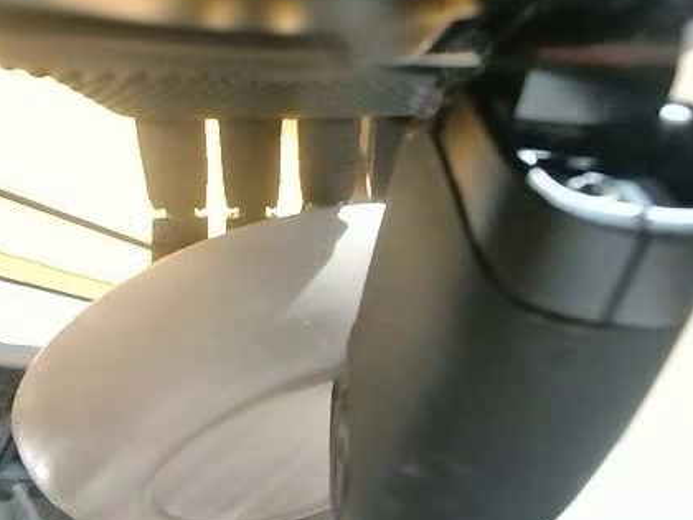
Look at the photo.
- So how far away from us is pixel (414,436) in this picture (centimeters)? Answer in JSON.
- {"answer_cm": 7.5}
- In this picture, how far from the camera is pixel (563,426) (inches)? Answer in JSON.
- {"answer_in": 2.6}
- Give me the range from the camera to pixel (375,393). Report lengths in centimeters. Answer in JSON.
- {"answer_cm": 8.0}
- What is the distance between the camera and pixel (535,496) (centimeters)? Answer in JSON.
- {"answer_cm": 7.8}
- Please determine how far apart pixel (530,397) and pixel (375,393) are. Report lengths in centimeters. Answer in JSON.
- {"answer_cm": 2.4}
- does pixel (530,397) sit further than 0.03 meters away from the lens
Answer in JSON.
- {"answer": true}
